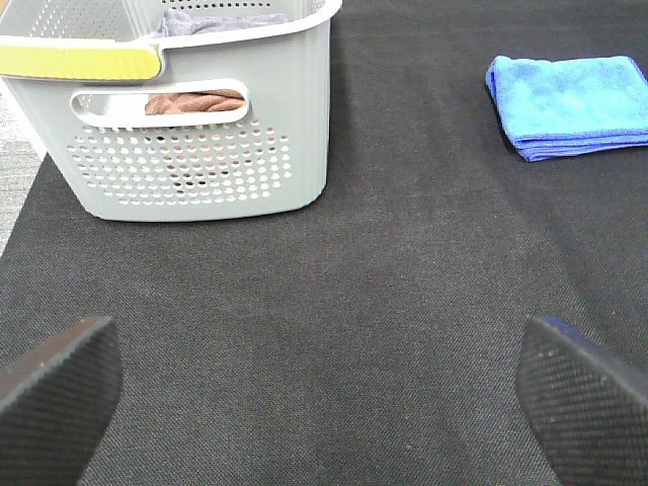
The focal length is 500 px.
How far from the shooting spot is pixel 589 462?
0.092 metres

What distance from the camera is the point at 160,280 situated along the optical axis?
424 millimetres

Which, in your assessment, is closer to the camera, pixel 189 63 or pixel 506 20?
pixel 189 63

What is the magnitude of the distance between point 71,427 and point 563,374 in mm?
96

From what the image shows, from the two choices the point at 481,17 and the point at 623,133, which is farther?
the point at 481,17

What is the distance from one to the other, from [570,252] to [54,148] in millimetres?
428

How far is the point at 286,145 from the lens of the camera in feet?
1.306

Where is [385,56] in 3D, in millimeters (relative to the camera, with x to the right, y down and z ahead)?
(79, -207, 630)

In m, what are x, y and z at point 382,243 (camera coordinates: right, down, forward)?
(0.053, 0.020, 0.440)

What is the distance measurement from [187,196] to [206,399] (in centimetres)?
16.9

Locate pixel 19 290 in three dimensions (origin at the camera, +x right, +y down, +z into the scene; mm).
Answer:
(-254, 58, 423)

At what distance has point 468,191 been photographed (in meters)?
0.478

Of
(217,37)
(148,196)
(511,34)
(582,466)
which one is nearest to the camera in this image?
(582,466)

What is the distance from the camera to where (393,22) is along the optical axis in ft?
2.238

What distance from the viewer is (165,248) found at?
17.55 inches

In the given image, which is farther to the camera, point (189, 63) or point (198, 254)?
point (198, 254)

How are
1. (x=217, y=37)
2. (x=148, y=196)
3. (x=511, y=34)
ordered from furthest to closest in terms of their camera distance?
1. (x=511, y=34)
2. (x=148, y=196)
3. (x=217, y=37)

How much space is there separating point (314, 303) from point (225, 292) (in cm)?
7.5

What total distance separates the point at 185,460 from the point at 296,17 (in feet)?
1.614

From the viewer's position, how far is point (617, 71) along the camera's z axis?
535mm

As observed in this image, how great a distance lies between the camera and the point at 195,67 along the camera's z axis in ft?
1.086

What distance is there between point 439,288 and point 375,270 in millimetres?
55

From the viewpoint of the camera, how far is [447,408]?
34.8 cm
